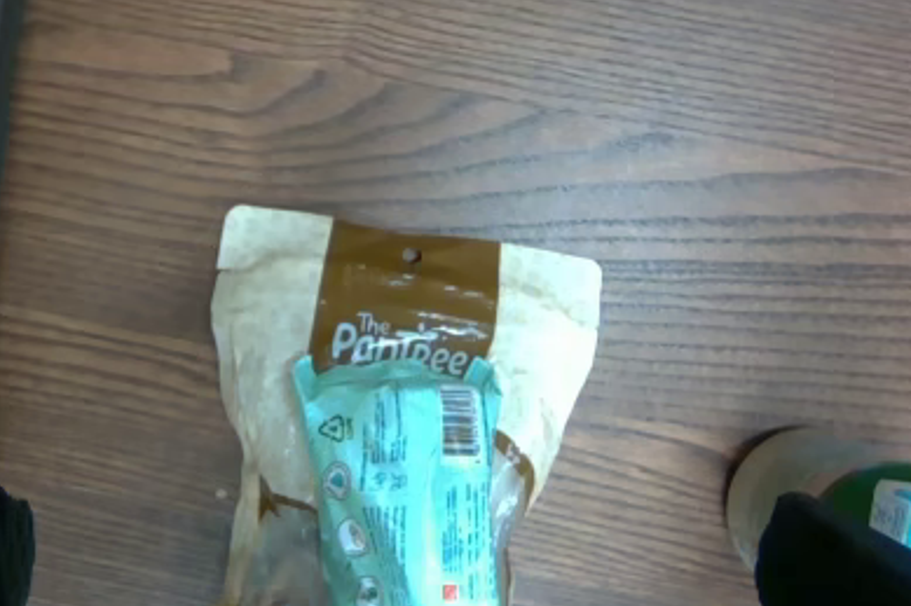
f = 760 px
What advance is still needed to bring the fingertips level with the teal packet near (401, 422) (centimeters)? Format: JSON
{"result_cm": 14.3}
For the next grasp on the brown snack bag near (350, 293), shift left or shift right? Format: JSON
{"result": "left"}
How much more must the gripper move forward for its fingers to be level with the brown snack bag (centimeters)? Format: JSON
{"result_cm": 18.6}
